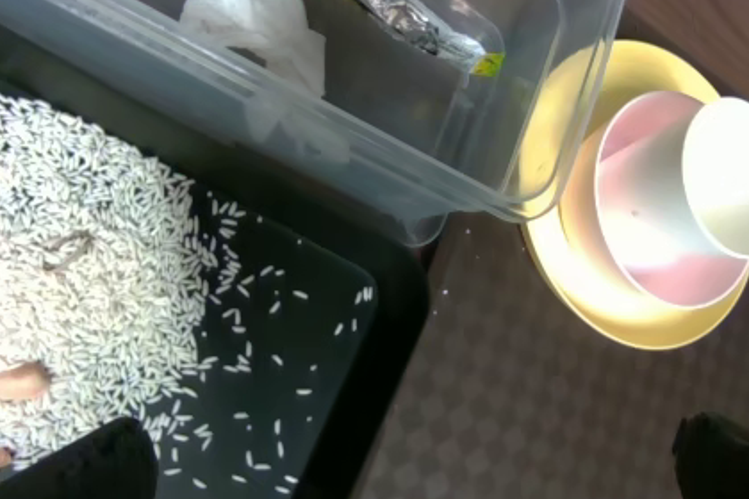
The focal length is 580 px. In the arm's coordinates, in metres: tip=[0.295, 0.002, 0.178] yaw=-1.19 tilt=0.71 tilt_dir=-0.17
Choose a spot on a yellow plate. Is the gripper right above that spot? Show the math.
Yellow plate: pixel (642, 323)
Going straight down, the gripper lands at: (240, 364)
Error right in the picture ≈ 0.228 m
Error up in the picture ≈ 0.020 m
Picture right, in the arm's axes = (cos(yaw), sin(yaw)) = (cos(-1.19), sin(-1.19)) = (0.372, -0.928)
Picture up, in the arm's axes = (-sin(yaw), cos(yaw)) = (0.928, 0.372)
Move = error right × picture right + error up × picture up = 0.228 × (0.372, -0.928) + 0.020 × (0.928, 0.372) = (0.103, -0.204) m
Goal = tip + move = (0.295, 0.002) + (0.103, -0.204) = (0.398, -0.202) m
Length of the move = √(0.103² + (-0.204)²) = 0.229 m
Lined up (within 0.02 m)? 0.229 ≥ 0.02, so no
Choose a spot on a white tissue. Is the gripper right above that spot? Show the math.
White tissue: pixel (241, 11)
Going straight down, the gripper lands at: (240, 364)
Error right in the picture ≈ -0.011 m
Error up in the picture ≈ 0.153 m
Picture right, in the arm's axes = (cos(yaw), sin(yaw)) = (cos(-1.19), sin(-1.19)) = (0.372, -0.928)
Picture up, in the arm's axes = (-sin(yaw), cos(yaw)) = (0.928, 0.372)
Move = error right × picture right + error up × picture up = -0.011 × (0.372, -0.928) + 0.153 × (0.928, 0.372) = (0.138, 0.067) m
Goal = tip + move = (0.295, 0.002) + (0.138, 0.067) = (0.433, 0.069) m
Length of the move = √(0.138² + 0.067²) = 0.153 m
Lined up (within 0.02 m)? 0.153 ≥ 0.02, so no
